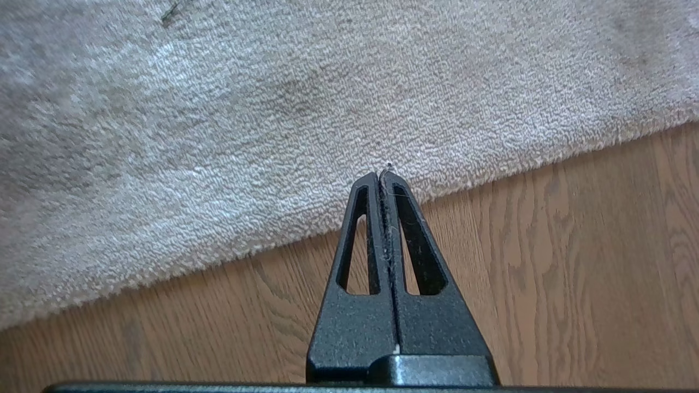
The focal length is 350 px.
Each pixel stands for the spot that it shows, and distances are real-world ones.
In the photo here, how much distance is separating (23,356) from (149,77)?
29.1cm

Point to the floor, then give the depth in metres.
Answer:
(545, 283), 0.412 metres

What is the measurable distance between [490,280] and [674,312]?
10.36 inches

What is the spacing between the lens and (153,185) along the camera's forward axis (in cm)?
33.5

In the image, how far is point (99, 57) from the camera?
31.9 centimetres

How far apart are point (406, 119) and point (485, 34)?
0.423 feet

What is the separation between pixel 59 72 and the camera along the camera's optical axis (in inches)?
12.40

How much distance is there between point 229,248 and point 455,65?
303 mm

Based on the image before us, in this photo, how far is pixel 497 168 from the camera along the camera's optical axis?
38.6cm

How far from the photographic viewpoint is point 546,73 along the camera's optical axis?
1.278 ft

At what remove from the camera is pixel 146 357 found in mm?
353

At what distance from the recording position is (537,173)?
1.322ft

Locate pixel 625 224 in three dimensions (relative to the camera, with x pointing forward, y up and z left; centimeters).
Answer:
(42.6, -3.0, -33.6)

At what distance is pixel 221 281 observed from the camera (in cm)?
35.9

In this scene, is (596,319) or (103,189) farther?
(596,319)

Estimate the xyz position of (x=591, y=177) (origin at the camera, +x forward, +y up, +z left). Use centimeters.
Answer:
(41.4, 2.7, -28.6)
